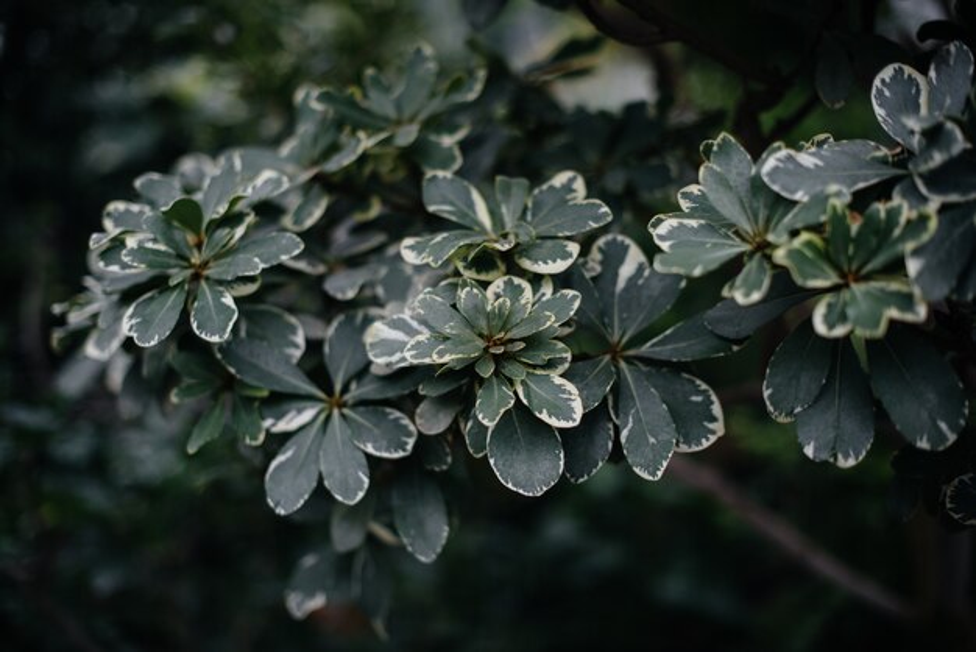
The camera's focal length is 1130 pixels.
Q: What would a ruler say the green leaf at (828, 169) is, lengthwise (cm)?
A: 6.0 cm
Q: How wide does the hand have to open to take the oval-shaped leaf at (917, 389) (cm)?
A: 3.3 cm
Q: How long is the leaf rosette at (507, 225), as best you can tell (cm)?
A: 10.1 cm
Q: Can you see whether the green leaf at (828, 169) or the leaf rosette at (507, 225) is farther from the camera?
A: the leaf rosette
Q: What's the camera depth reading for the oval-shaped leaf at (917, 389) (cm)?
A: 47.9 cm
